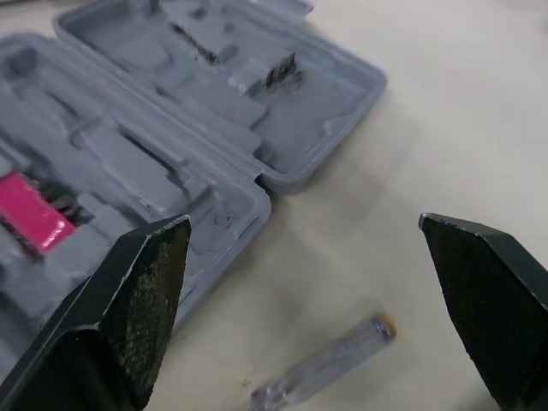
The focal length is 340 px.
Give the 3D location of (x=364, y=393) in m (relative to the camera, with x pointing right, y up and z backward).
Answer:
(0.037, -0.077, -0.134)

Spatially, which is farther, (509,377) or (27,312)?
(27,312)

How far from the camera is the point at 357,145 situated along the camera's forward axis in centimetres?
20.2

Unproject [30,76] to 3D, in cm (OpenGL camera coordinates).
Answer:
(-14.3, 7.6, -19.4)

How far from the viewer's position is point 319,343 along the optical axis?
5.64 inches

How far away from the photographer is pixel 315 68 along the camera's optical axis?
23.1 cm

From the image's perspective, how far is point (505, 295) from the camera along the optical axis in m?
0.064

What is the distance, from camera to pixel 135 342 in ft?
0.207

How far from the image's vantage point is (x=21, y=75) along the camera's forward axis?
0.194m

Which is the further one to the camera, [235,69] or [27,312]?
[235,69]

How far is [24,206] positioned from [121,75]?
0.294ft

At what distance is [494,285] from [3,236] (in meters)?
0.180

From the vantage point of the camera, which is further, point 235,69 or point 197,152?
point 235,69

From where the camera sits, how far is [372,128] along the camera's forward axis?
211 mm

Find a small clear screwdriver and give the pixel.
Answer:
[325, 369]

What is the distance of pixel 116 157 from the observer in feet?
0.563

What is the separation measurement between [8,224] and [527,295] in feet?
0.598

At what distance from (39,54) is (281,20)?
0.164 metres
